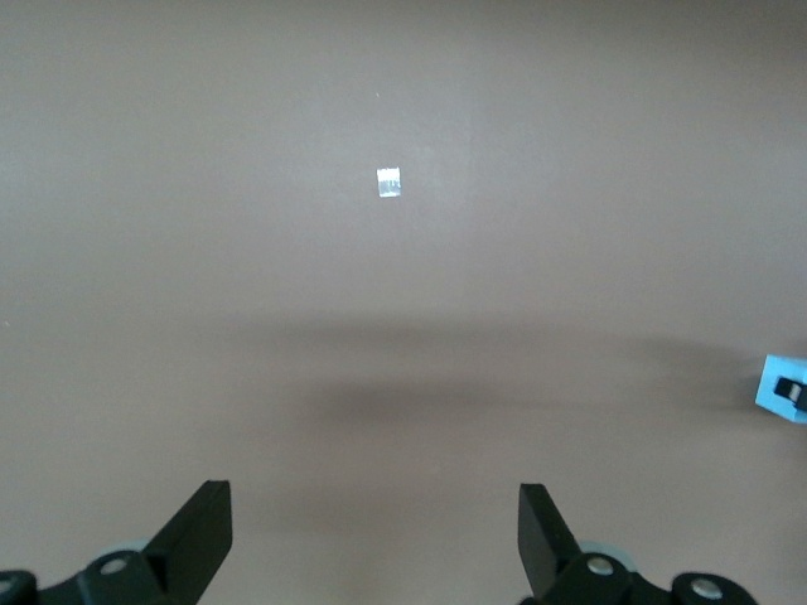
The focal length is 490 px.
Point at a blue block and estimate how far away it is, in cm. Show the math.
Pixel: (788, 368)
Edge pixels: (781, 357), (781, 416)
Size in the image = 416 - 357 = 59 px
Actual size ≈ 6.8 cm
Depth = focal length * actual size / size in the image = 490 * 6.8 / 59 = 56.5 cm
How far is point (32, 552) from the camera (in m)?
0.627
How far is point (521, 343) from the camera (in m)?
0.578
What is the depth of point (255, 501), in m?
0.614
